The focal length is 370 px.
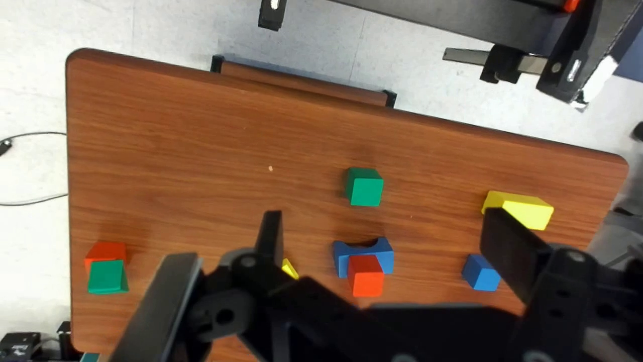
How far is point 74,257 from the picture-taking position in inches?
15.63

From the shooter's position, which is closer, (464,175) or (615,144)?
(464,175)

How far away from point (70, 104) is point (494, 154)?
428 millimetres

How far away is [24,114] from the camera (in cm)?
100.3

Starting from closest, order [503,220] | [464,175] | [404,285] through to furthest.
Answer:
[503,220], [464,175], [404,285]

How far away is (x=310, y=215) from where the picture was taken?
40.9cm

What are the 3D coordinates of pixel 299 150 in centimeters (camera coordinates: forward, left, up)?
(37.9, 2.4, 3.3)

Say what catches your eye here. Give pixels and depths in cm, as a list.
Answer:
- yellow block (532, 211): 41.4 cm

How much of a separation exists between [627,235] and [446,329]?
1.808 meters

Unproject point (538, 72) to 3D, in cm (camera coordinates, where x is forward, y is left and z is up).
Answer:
(37.3, -21.8, 11.1)

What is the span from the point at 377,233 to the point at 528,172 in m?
0.186

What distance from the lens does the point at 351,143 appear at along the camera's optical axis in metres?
0.382

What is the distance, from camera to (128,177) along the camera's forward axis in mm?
370

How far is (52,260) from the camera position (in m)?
1.186

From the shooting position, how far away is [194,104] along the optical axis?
35.0cm

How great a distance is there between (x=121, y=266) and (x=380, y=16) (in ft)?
3.031

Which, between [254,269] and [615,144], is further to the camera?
[615,144]

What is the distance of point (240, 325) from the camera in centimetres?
10.3
